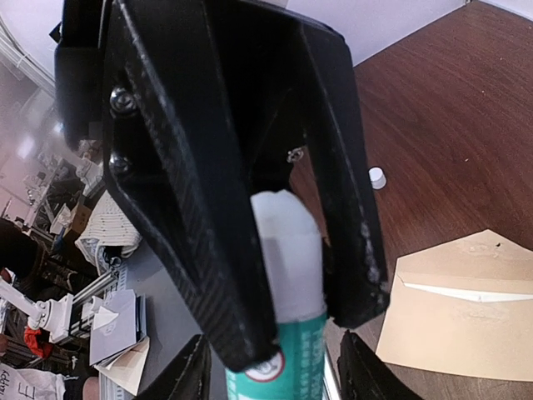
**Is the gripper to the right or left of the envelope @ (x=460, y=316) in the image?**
left

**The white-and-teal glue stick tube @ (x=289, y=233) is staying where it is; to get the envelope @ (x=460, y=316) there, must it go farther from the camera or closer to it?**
closer

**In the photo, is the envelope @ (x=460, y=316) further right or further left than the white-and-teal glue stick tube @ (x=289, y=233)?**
right

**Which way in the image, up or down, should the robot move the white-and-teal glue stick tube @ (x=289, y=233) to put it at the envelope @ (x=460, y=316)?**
down

